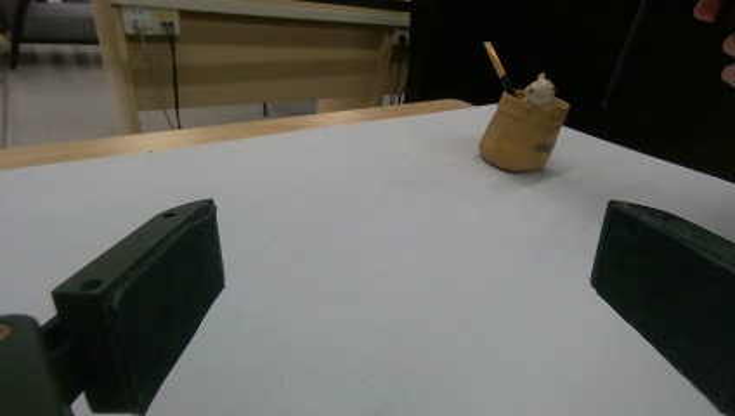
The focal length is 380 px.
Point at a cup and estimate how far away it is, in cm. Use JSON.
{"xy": [522, 134], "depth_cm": 40.2}
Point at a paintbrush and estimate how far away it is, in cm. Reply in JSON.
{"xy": [508, 89], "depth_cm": 41.9}
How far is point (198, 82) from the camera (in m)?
1.46
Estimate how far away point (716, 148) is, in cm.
84.0
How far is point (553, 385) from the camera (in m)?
0.19
